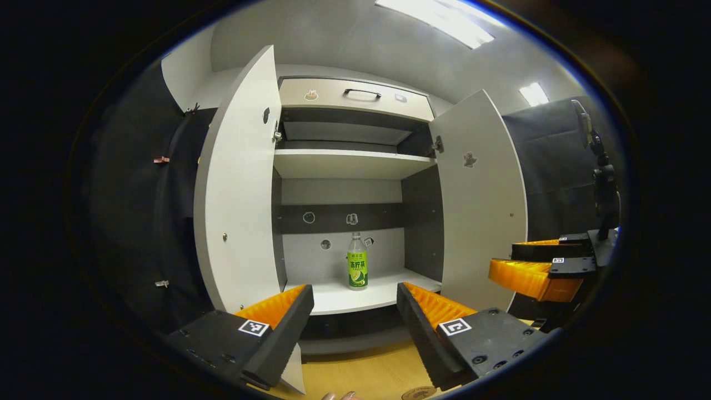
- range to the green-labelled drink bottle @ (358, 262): 520 millimeters.
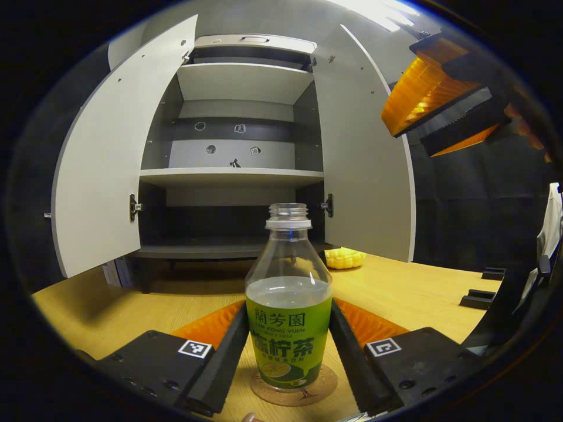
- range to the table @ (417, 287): 368 millimeters.
